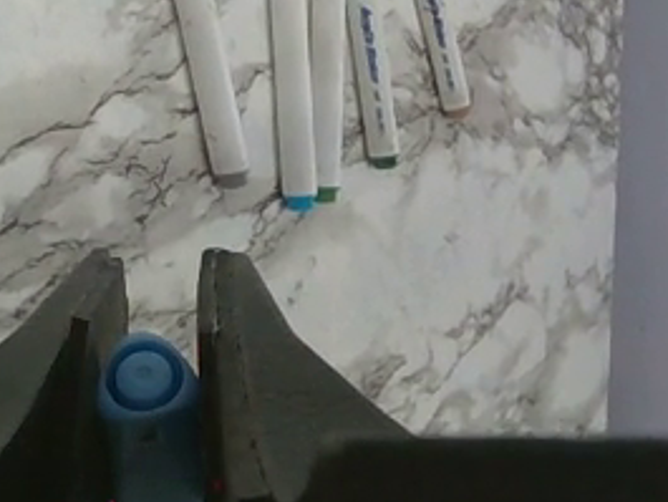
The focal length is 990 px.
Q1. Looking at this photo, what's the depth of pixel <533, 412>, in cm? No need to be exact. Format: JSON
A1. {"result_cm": 63}

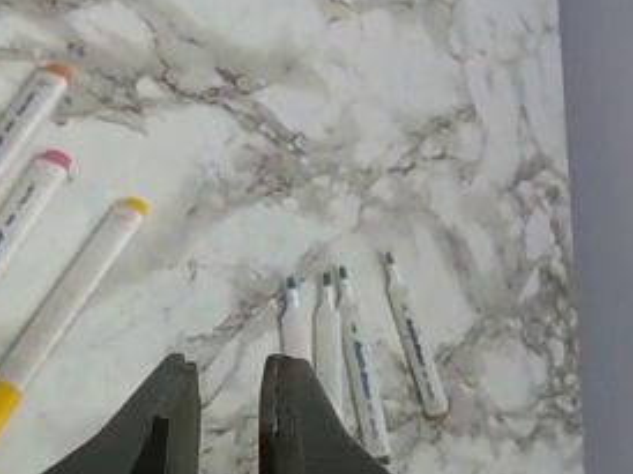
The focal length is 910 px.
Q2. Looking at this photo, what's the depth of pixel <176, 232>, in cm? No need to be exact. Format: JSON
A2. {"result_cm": 39}

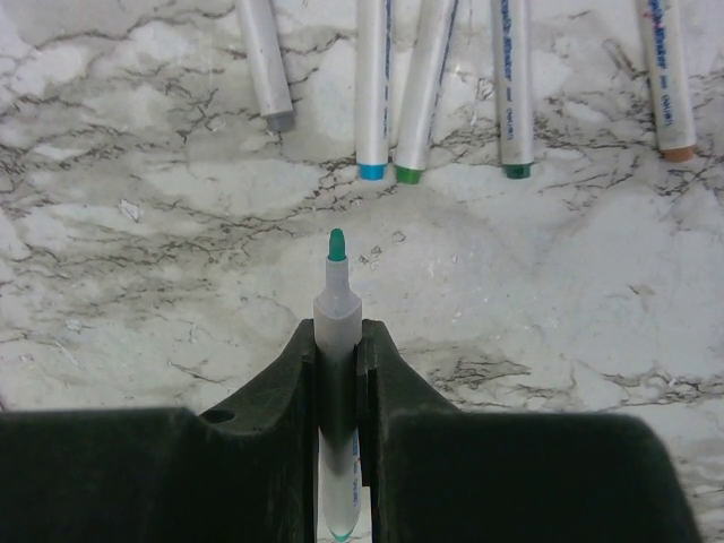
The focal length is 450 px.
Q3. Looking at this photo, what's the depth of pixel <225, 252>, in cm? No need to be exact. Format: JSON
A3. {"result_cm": 21}

